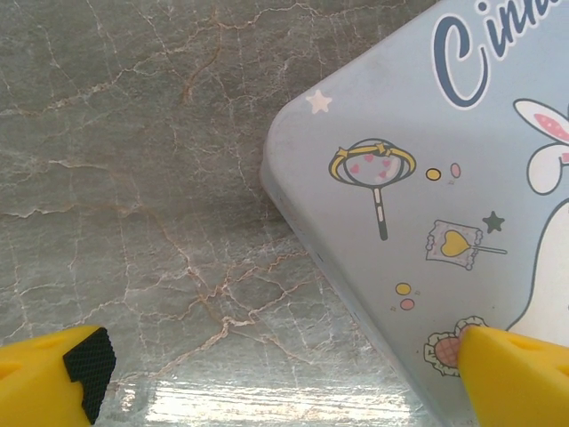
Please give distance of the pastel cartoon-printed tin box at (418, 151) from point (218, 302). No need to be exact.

11 centimetres

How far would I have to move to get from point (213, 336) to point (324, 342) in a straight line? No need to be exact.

5 centimetres

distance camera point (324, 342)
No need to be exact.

16 centimetres

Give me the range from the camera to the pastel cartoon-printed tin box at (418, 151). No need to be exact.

10 centimetres

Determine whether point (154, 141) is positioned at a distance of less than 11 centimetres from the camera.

No

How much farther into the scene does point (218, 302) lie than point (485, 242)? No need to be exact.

6 centimetres

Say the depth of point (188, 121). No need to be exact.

16 centimetres

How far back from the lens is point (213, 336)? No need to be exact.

16 centimetres

